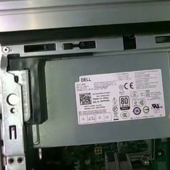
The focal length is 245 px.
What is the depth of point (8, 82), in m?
0.200
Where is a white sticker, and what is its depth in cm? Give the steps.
Pixel: (105, 97)
Edges: (76, 100), (163, 92)
Apparent size = sqrt((163 - 76)^2 + (100 - 92)^2) = 87 px
Actual size: about 7.7 cm
Distance = focal length * actual size / apparent size = 245 * 7.7 / 87 = 21.7 cm
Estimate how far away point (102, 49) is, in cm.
20.8
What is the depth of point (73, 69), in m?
0.215
